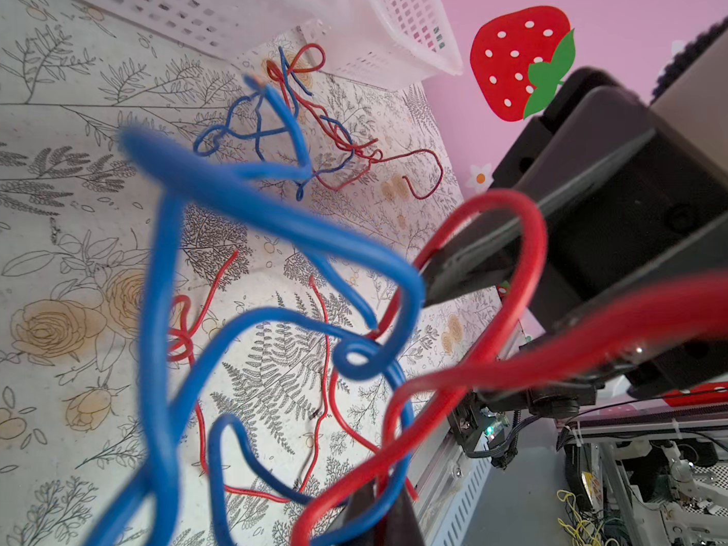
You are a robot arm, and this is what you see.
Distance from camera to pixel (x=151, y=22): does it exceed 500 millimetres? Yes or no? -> no
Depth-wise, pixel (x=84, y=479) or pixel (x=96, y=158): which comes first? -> pixel (x=84, y=479)
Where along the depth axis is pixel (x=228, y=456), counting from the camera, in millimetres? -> approximately 207 millimetres
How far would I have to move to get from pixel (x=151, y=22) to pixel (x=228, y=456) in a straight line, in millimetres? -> approximately 268 millimetres
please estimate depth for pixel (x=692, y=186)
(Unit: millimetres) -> approximately 96 millimetres
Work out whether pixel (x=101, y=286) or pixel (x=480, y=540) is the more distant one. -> pixel (x=480, y=540)
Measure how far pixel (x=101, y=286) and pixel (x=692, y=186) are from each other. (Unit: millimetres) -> approximately 252 millimetres
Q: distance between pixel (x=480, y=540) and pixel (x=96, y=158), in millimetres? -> approximately 478 millimetres
